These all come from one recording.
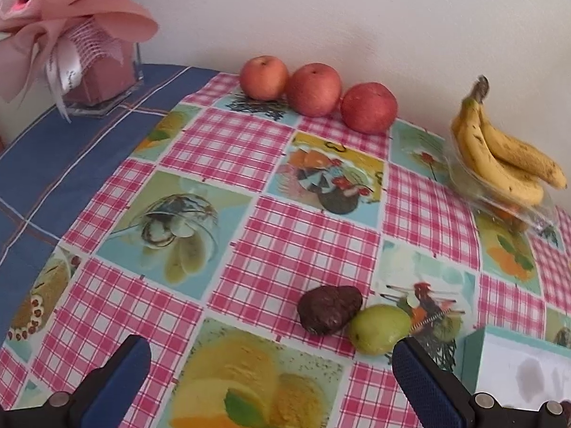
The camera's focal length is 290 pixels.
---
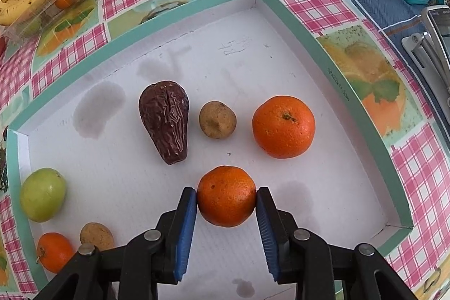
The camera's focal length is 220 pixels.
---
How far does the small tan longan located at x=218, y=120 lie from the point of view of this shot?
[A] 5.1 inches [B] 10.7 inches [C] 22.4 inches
[A]
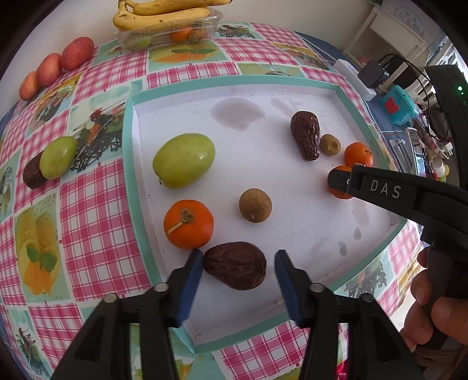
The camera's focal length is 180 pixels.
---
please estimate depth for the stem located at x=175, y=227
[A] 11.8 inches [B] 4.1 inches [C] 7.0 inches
[B]
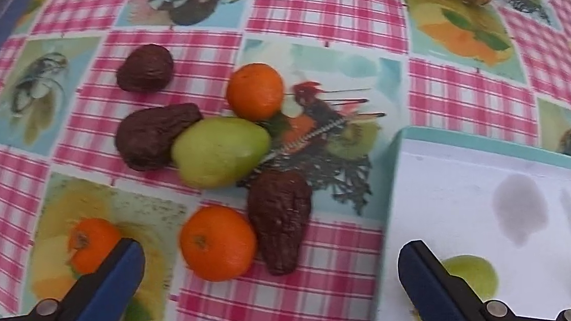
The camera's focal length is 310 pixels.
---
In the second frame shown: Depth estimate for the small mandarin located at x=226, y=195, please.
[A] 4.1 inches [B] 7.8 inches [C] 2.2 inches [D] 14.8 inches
[A]
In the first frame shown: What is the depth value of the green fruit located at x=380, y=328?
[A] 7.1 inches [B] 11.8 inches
[A]
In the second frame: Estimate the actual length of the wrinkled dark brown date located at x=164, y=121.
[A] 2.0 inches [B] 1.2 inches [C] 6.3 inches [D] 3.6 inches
[A]
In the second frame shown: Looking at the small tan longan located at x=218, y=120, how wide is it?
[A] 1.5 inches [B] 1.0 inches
[B]
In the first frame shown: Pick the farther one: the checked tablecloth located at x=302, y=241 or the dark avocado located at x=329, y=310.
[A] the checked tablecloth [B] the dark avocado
[A]
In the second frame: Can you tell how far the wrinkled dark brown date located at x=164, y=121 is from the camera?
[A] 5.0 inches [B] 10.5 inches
[A]
